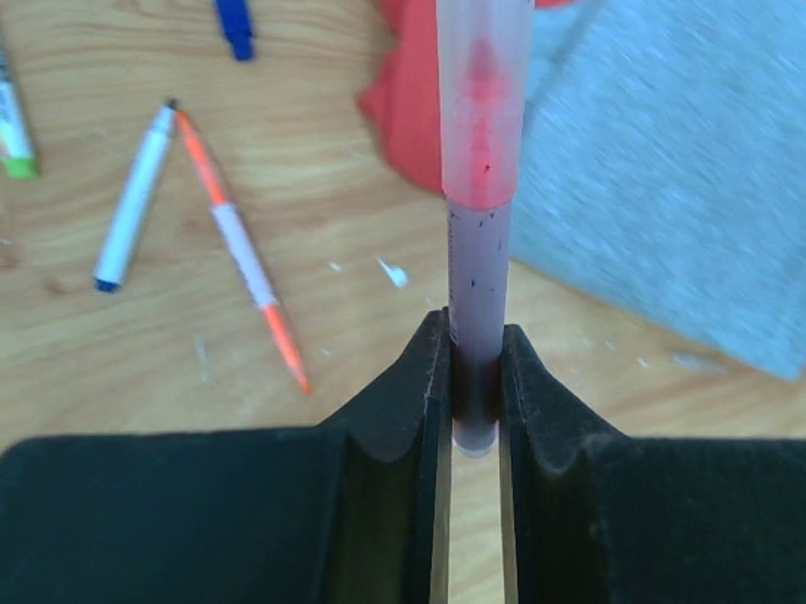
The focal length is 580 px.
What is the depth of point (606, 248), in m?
0.272
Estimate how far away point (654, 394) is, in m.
0.311
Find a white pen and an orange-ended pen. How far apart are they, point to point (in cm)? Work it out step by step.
White pen: at (152, 153), depth ≈ 24.5 cm
Orange-ended pen: at (227, 217), depth ≈ 25.0 cm
Gap in the image plane ≈ 4.1 cm
Depth gap = 25.0 - 24.5 = 0.5 cm
Straight-line distance = √(gap in the image plane² + depth gap²) = √(4.1² + 0.5²) = 4.1 cm
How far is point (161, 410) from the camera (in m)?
0.250
